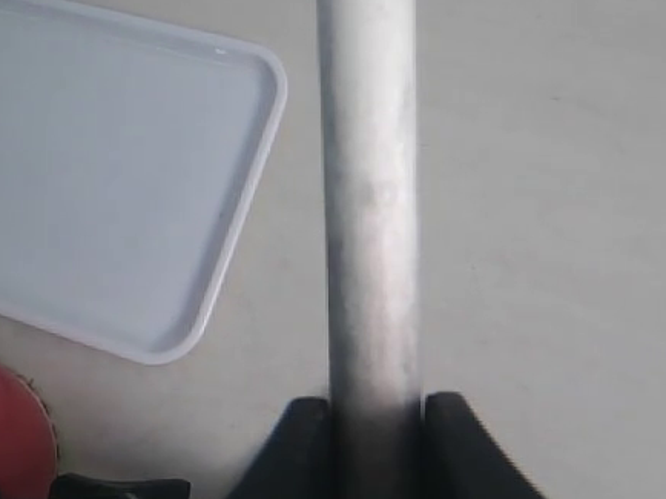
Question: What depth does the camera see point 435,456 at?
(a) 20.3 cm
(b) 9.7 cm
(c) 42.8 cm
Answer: b

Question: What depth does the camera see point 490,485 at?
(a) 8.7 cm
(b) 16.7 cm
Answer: a

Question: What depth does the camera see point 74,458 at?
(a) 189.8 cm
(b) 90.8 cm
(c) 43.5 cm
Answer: c

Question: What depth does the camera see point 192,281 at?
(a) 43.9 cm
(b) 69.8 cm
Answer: a

